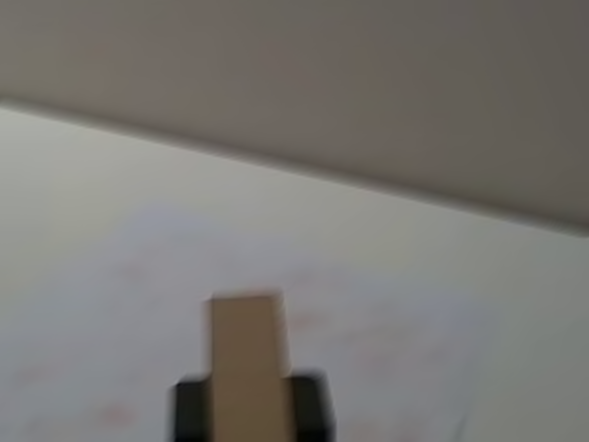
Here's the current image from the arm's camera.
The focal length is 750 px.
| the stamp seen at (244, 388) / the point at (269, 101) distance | 31.6 centimetres |
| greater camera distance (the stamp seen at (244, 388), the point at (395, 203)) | The point at (395, 203) |
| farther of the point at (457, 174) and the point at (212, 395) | The point at (457, 174) |
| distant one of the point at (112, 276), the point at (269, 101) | The point at (269, 101) |
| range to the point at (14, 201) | 42.7 centimetres |
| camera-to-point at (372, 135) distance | 45.5 centimetres |
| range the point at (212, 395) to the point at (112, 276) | 22.3 centimetres |
